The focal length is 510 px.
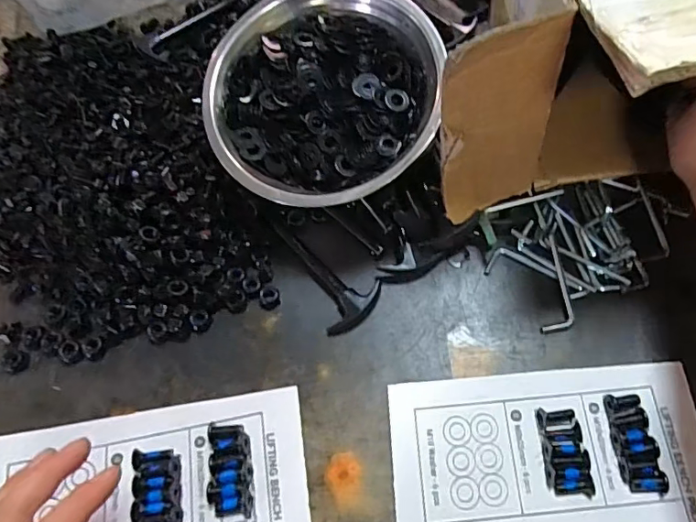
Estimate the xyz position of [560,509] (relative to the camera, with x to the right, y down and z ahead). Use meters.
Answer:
(0.145, 0.170, 0.335)

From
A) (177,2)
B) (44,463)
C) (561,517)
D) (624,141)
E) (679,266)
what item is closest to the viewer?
(44,463)

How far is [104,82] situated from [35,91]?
2.21 inches

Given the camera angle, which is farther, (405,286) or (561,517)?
(405,286)

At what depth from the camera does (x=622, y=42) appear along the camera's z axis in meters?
0.240

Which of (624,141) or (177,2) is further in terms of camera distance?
(177,2)

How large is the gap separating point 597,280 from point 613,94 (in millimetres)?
182

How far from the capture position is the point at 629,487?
33.5 cm

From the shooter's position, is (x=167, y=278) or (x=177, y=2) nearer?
(x=167, y=278)

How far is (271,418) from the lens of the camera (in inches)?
15.16

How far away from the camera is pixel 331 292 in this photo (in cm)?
42.0

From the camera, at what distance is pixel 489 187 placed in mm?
395

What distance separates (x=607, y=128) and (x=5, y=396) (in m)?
0.541

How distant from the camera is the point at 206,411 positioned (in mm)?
395

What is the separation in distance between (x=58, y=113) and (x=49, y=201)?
96mm

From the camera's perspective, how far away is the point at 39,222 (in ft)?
1.434

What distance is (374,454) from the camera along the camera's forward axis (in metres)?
0.370

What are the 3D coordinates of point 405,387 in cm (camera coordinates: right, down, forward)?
(4.4, 9.5, 38.1)

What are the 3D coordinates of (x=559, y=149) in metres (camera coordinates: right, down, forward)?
(0.193, -0.102, 0.448)

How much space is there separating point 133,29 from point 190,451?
42.3 centimetres

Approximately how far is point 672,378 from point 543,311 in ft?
0.346

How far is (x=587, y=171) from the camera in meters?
0.439

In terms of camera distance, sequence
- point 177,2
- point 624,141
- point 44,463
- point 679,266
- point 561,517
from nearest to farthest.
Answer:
1. point 44,463
2. point 561,517
3. point 679,266
4. point 624,141
5. point 177,2
